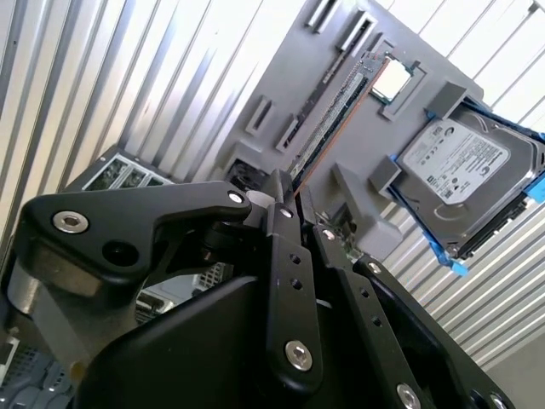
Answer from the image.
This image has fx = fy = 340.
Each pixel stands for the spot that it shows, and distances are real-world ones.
Q: What distance separates the spot at pixel (31, 90) from the spot at pixel (101, 296)?
A: The distance is about 36.9 cm.
Q: Based on this photo, what's the distance between the spot at pixel (476, 142) and the spot at pixel (233, 275)?
A: That's roughly 26.6 cm.
Q: So which is further, the spot at pixel (142, 235) or the spot at pixel (498, 135)?
A: Farther: the spot at pixel (498, 135)
Q: Which one is farther, camera-wise: the spot at pixel (476, 142) or the spot at pixel (233, 275)?
A: The spot at pixel (476, 142) is farther.
Q: Between the spot at pixel (31, 90) and the spot at pixel (101, 296), which is further from where the shot was taken?
A: The spot at pixel (31, 90) is farther.
Q: What distance separates the spot at pixel (43, 91) from the camera?
A: I'd estimate 33.7 cm.
